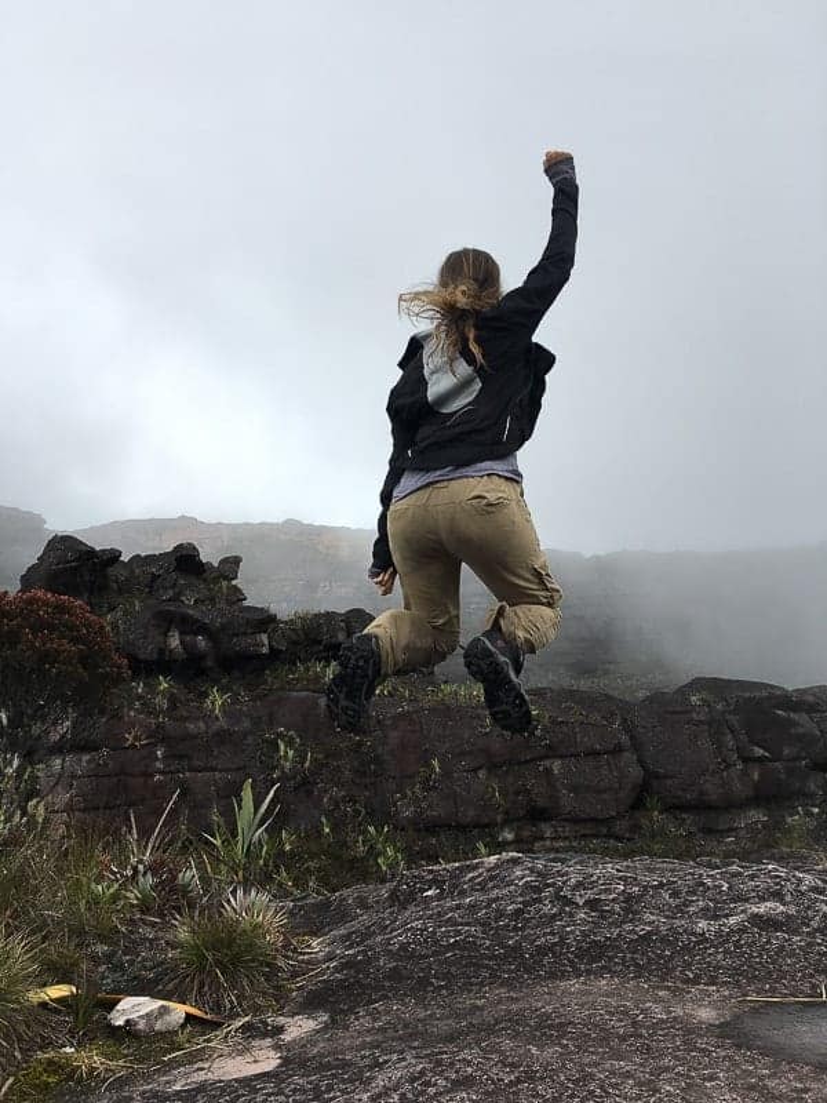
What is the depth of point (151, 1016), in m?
2.963
